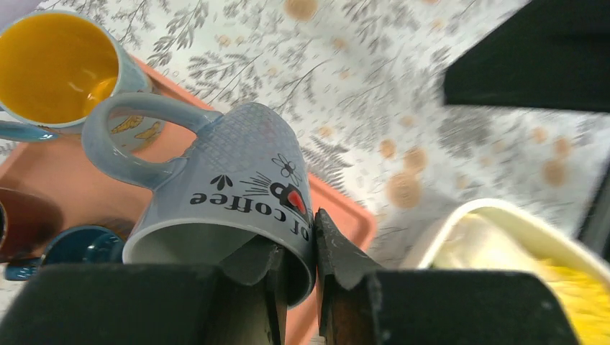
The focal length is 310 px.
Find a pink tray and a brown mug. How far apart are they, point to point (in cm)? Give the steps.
Pink tray: pixel (47, 169), depth: about 30.8 cm
Brown mug: pixel (30, 215), depth: about 25.1 cm
Difference across the image: about 5.2 cm
Depth difference = 30.8 - 25.1 = 5.7 cm
Straight-line distance = sqrt(difference across the image^2 + depth difference^2) = sqrt(5.2^2 + 5.7^2) = 7.7 cm
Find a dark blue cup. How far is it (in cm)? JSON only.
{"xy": [85, 244], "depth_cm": 27.0}
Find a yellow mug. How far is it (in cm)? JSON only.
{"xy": [68, 67], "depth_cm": 24.8}
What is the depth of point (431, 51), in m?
0.409
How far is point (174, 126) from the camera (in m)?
0.332
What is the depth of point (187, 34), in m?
0.362
